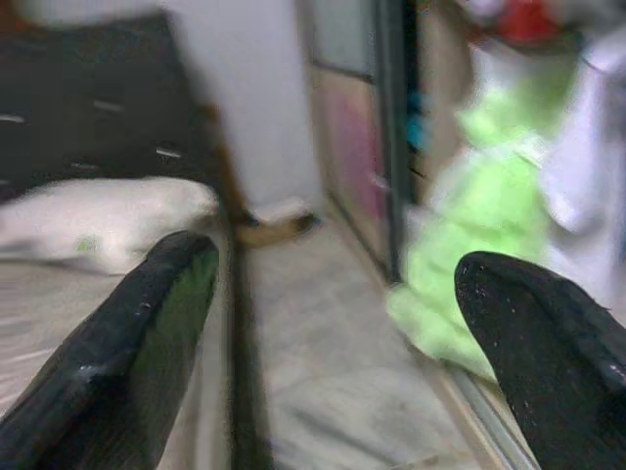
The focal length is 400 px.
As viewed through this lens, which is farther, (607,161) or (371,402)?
(371,402)

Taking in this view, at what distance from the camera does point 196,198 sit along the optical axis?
43.40 inches

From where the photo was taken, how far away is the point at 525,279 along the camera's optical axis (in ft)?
0.247

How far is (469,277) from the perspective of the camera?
3.78 inches

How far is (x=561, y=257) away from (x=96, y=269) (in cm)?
97.0

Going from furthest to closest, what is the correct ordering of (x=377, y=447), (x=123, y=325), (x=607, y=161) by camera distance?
1. (x=377, y=447)
2. (x=607, y=161)
3. (x=123, y=325)

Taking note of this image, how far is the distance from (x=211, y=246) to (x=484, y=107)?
747 millimetres

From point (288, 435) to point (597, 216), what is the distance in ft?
2.601

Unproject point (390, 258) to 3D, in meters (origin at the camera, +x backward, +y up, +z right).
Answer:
(-1.162, -0.066, 0.223)

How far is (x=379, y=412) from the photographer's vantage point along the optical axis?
0.960 m

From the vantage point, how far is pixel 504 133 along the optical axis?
0.723 meters

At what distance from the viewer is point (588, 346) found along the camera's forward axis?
6.1cm

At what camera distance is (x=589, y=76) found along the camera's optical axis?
1.600 ft

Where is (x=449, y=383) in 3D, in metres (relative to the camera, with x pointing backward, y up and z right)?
(-0.906, -0.338, 0.309)

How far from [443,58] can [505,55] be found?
0.292 meters

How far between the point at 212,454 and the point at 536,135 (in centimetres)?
76.4

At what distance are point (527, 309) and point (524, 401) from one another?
0.019m

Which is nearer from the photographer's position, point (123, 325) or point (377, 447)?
point (123, 325)

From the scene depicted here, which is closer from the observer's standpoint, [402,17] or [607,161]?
[607,161]

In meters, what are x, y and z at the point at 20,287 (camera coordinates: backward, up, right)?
(-0.990, -0.129, -0.733)

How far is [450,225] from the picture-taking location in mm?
798

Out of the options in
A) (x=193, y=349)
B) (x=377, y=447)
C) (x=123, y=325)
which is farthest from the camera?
(x=377, y=447)

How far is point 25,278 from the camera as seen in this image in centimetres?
102.3
